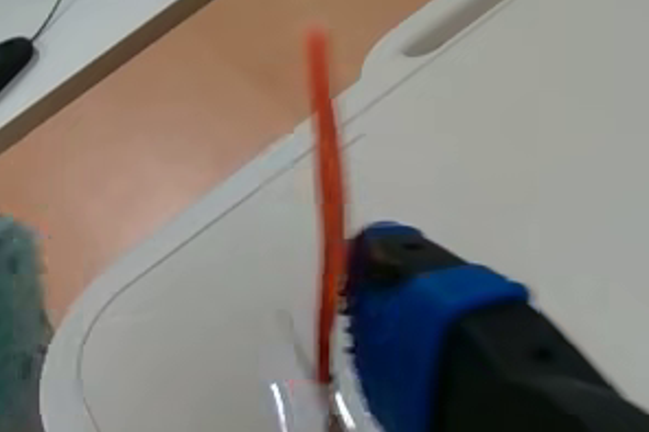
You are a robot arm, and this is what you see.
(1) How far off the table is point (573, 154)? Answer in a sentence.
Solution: Relative to the table, the height of point (573, 154) is 0.0 inches.
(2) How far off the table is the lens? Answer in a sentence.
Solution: The camera is 10.7 inches above the table.
